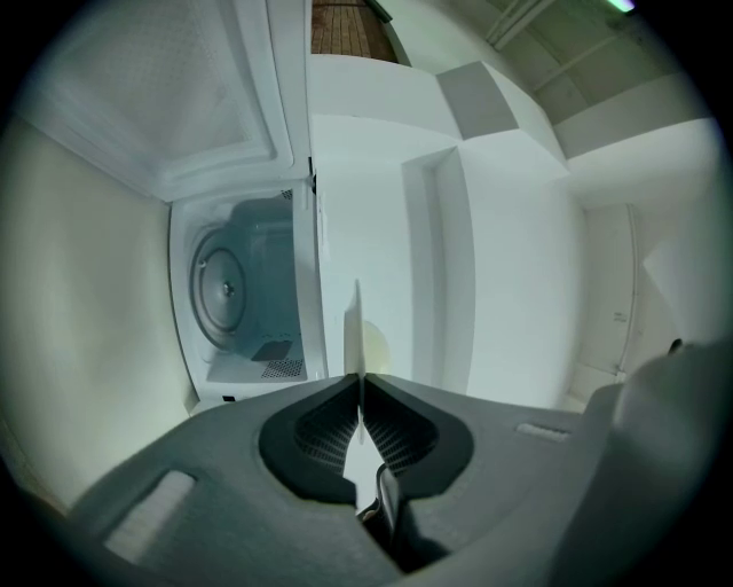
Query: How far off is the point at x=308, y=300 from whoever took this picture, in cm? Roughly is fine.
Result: 23cm.
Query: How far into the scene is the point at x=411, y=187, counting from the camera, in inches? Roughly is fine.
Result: 24in.
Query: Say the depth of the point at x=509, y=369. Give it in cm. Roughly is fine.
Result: 60cm.
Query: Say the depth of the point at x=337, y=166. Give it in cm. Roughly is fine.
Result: 54cm.
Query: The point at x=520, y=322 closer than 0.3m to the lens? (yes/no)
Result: No.
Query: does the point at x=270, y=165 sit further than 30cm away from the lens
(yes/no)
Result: No.
